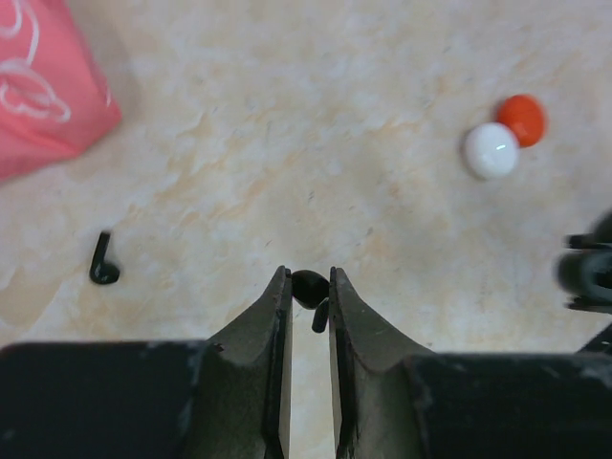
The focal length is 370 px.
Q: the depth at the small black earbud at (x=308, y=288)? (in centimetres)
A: ~14.2 centimetres.
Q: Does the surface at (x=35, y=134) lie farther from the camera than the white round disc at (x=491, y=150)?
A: No.
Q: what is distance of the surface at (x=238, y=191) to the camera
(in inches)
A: ~10.3 inches.
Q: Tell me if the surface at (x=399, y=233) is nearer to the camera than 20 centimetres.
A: No.
